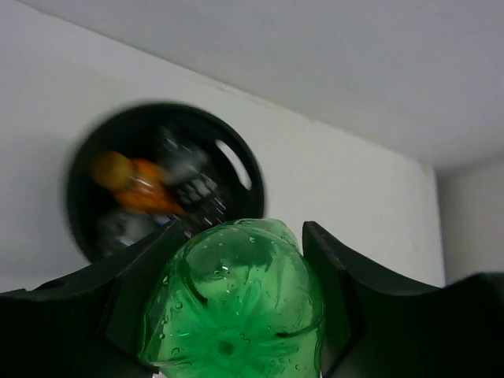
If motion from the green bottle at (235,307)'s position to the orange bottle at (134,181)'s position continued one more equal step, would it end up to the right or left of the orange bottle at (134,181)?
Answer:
left
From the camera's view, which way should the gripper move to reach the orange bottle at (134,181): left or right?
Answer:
left
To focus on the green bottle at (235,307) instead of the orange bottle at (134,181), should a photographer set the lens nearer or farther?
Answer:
nearer
